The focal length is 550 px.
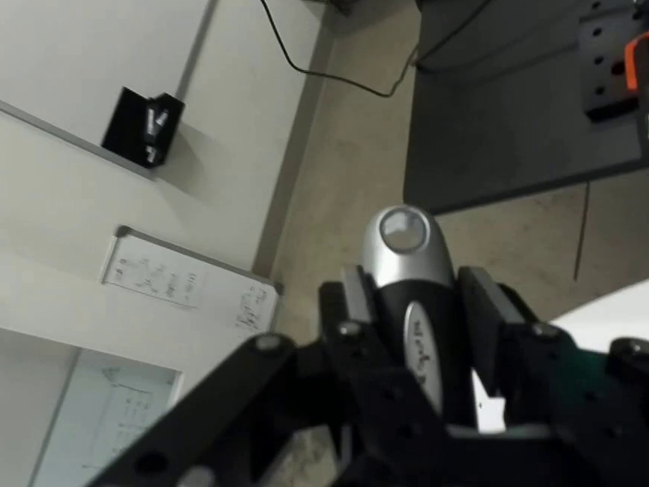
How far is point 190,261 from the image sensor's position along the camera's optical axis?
5.266 feet

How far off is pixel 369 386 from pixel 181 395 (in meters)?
1.513

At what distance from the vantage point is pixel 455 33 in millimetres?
519

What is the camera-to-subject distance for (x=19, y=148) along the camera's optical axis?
130.8 centimetres

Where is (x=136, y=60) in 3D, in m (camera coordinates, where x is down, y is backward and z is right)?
(-0.509, -1.515, -0.524)

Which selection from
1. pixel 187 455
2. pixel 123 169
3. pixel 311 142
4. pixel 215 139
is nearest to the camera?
pixel 187 455

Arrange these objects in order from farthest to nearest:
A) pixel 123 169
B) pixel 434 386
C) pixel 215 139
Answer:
pixel 215 139, pixel 123 169, pixel 434 386

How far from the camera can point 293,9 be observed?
194.5cm

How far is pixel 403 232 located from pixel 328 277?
1.529 meters

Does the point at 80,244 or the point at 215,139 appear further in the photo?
the point at 215,139

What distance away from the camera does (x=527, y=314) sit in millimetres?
144

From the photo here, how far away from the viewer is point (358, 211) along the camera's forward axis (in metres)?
1.690

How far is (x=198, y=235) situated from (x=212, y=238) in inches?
2.08

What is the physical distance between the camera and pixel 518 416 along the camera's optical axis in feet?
0.411

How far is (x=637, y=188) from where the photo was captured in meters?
1.145

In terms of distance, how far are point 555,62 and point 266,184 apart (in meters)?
1.458

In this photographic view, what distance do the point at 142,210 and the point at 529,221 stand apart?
101.3cm

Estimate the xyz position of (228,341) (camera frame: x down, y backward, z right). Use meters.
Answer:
(0.284, -1.600, -0.281)

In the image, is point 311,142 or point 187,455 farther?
point 311,142

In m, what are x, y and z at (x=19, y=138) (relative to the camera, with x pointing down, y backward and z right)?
(-0.254, -1.308, -0.737)

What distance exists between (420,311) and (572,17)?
37.2 cm

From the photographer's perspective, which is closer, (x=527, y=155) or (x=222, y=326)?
(x=527, y=155)

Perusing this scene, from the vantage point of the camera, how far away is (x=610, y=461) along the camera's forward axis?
0.083 metres
